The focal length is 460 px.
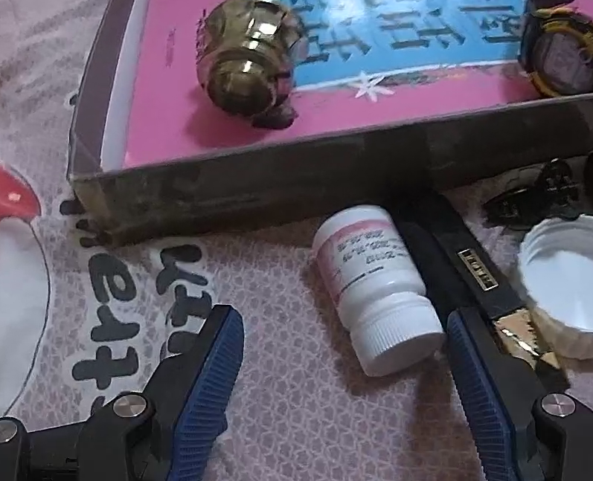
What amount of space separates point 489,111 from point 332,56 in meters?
0.093

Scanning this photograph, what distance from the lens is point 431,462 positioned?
0.114 meters

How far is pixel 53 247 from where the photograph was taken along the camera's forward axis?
151 mm

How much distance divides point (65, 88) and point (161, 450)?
0.203 meters

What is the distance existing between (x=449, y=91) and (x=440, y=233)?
0.247 feet

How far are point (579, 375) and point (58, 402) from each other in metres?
0.162

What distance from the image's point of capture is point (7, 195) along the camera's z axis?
0.169 meters

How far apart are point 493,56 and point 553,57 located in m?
0.042

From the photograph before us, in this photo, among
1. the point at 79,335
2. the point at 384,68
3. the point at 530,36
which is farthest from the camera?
the point at 384,68

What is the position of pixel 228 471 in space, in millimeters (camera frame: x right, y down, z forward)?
(-20, 64, 115)

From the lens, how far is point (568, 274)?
13.6 cm

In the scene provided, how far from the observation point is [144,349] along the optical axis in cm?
13.4

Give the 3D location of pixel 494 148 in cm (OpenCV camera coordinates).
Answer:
(7.0, -3.2, 15.0)

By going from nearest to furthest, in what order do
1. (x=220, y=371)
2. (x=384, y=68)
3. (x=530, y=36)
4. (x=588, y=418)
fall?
(x=588, y=418) < (x=220, y=371) < (x=530, y=36) < (x=384, y=68)

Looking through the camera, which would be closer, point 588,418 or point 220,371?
point 588,418

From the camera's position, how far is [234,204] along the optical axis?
149 millimetres

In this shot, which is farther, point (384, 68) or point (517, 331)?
point (384, 68)

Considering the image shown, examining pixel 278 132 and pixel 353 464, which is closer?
pixel 353 464

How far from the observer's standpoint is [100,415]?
0.255 ft

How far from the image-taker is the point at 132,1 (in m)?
0.222

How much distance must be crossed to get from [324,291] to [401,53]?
12.2cm

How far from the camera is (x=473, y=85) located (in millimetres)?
183

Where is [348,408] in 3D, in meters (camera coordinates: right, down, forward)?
(0.014, 0.049, 0.126)
